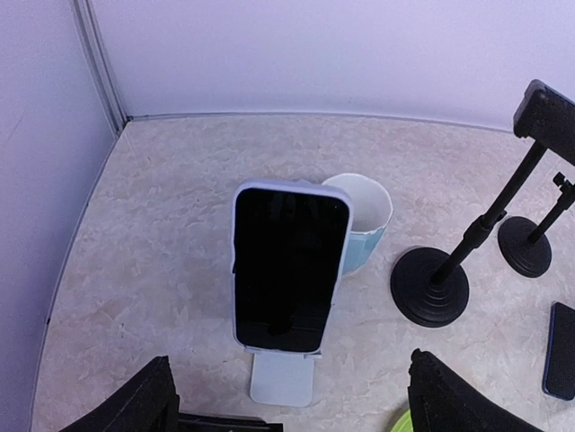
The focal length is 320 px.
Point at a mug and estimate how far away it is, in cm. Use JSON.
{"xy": [370, 197], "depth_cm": 35.6}
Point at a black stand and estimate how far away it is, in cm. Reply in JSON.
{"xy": [429, 285], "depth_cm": 36.8}
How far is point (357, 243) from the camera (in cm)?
31.9
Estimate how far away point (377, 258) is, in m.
0.414
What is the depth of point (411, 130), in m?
0.588
